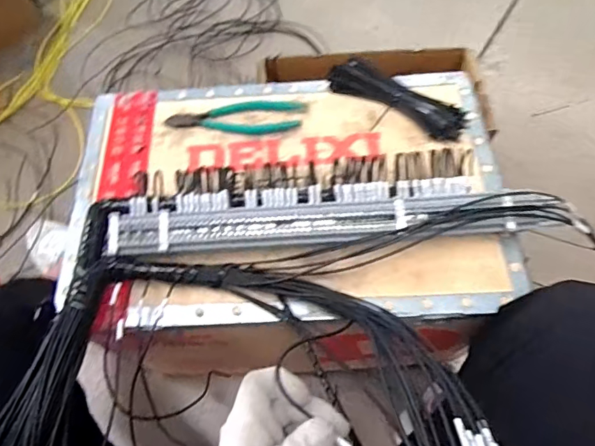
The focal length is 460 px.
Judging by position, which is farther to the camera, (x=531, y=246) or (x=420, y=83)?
(x=531, y=246)

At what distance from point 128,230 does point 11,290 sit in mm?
206

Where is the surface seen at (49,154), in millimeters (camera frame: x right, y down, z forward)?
(-588, -164, 1060)

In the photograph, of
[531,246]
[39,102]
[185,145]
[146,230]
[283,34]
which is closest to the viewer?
[146,230]

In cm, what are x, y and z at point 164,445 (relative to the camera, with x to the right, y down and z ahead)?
(-15.0, 24.8, 52.5)

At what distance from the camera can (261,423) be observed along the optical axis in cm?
33.0

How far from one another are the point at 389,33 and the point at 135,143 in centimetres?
89.5

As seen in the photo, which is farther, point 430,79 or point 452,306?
point 430,79

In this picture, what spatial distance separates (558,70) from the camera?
1.212m

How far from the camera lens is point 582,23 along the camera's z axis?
4.229 ft

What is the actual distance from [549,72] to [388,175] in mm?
908

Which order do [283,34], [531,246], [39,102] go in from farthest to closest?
[283,34], [39,102], [531,246]

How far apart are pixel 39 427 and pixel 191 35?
1.096 m

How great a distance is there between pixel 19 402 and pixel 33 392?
0.55 inches

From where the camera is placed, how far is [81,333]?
1.461ft

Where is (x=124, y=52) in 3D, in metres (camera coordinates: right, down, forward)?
(-0.469, -0.460, 1.205)

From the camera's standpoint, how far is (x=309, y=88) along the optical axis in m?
0.635

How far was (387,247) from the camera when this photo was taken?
1.592 feet

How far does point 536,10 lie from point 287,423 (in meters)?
1.366

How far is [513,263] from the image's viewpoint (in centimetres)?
51.7

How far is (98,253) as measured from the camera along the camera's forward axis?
48.4 centimetres

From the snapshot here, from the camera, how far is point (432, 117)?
0.553 metres

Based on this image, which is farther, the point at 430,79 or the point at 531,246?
the point at 531,246
